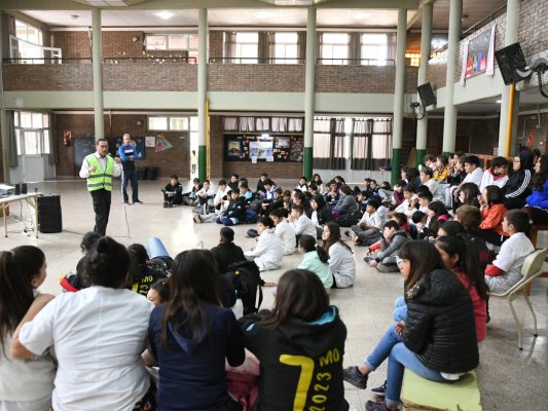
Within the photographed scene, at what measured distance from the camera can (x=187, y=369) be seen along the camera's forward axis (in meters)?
2.25

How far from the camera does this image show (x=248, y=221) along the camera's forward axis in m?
10.8

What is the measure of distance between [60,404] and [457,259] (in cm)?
255

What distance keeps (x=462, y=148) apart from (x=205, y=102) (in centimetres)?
1088

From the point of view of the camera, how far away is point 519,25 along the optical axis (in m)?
8.88

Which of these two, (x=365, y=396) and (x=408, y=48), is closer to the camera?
(x=365, y=396)

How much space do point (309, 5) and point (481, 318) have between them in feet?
45.9

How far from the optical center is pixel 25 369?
7.77ft

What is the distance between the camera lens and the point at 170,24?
19162 millimetres

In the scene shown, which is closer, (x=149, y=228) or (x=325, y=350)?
(x=325, y=350)

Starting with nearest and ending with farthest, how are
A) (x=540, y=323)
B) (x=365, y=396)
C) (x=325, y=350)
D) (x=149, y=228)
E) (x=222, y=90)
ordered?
1. (x=325, y=350)
2. (x=365, y=396)
3. (x=540, y=323)
4. (x=149, y=228)
5. (x=222, y=90)

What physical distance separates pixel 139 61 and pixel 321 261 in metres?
16.9

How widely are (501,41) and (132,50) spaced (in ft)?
49.0

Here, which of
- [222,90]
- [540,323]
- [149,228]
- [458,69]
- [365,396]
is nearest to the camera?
[365,396]

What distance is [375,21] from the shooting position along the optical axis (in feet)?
58.8

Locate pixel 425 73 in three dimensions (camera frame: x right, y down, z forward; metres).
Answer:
(4.73, -4.14, 15.29)

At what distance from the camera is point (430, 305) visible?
107 inches

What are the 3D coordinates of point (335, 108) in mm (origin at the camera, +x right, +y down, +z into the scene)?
(2033, -3203, 16114)

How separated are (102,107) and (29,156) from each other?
186 inches

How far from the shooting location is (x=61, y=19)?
18.7m

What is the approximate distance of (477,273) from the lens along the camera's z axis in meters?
3.34

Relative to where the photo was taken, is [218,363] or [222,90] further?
[222,90]

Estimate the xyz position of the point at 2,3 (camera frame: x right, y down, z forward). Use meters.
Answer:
(-8.81, -6.56, 15.92)
